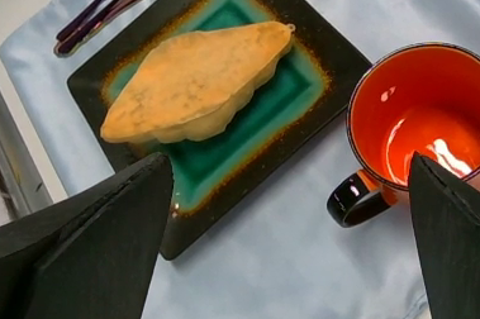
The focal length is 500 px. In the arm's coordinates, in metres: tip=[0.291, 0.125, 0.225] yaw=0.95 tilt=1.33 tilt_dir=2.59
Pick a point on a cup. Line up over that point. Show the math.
Cup: at (432, 109)
Going straight down, the gripper lands at: (389, 260)
Offset right in the image ~ 0.038 m
Offset up in the image ~ 0.097 m
Image right, in the arm's axes = (cos(yaw), sin(yaw)) = (cos(0.95), sin(0.95)) = (0.582, 0.813)
Image up, in the arm's axes = (-sin(yaw), cos(yaw)) = (-0.813, 0.582)
Move = offset right * image right + offset up * image up = 0.038 * (0.582, 0.813) + 0.097 * (-0.813, 0.582) = (-0.057, 0.087) m
New position = tip + move = (0.291, 0.125) + (-0.057, 0.087) = (0.234, 0.212) m
Length of the move = sqrt((-0.057)**2 + 0.087**2) = 0.104 m
Lined up to begin with (within 0.02 m)? 0.104 >= 0.02, so no
